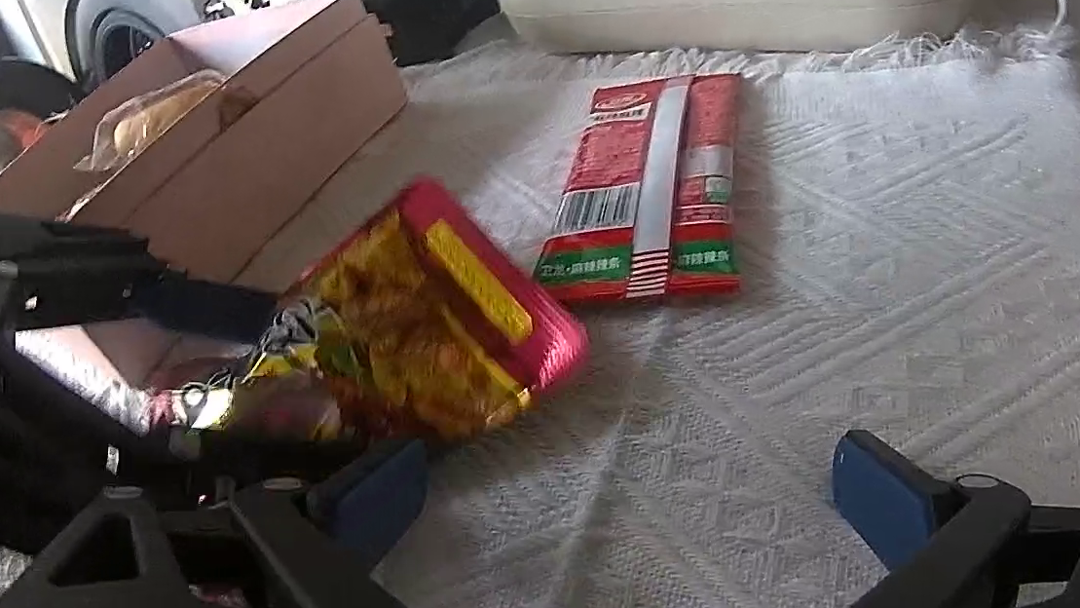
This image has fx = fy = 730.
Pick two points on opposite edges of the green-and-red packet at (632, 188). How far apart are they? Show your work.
Actual span: about 5.6 cm
Edge pixels: (565, 188), (731, 188)
Apparent span = 731 - 565 = 166 px
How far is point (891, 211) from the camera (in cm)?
21.3
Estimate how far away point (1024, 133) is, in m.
0.227
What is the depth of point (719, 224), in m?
0.212
